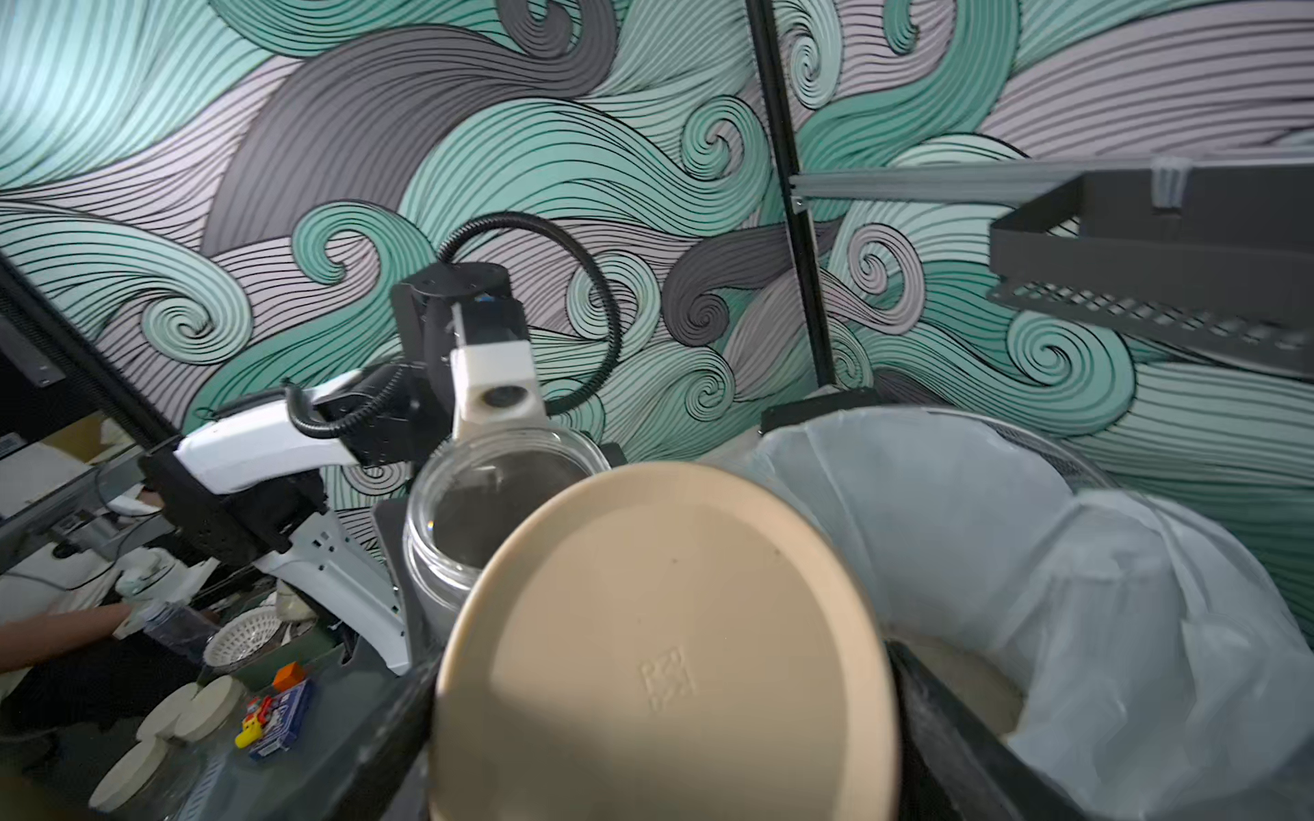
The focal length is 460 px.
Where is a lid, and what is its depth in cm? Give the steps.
Position in the image: (664, 676)
Edges: (451, 641), (881, 641)
Size in pixels = 881 - 451 = 430 px
Actual size ≈ 7.4 cm
Depth = focal length × actual size / size in pixels = 460 × 7.4 / 430 = 7.9 cm
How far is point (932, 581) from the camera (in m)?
0.461
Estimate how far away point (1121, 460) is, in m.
0.511
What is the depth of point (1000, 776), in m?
0.061
